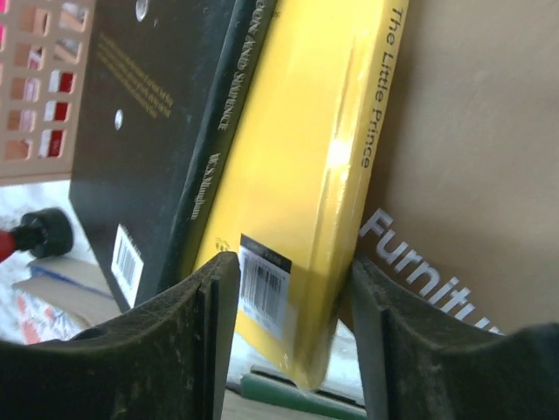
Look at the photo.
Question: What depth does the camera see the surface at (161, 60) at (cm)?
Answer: 17.3 cm

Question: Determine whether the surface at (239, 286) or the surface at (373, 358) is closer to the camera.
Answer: the surface at (373, 358)

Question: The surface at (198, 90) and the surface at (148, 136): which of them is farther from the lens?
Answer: the surface at (148, 136)

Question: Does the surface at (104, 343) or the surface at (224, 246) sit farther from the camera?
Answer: the surface at (224, 246)

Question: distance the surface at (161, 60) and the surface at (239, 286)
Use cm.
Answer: 10.6 cm

